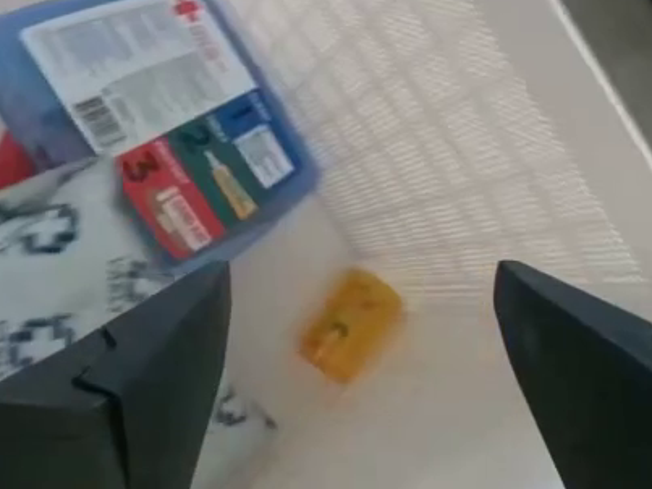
- Should the hand be moved left or right to match up with the blue first-aid box near (112,65)?
- left
- How far forward of the tool tip is the blue first-aid box near (112,65), along the tool axis? Roughly is fine.
- about 17 cm
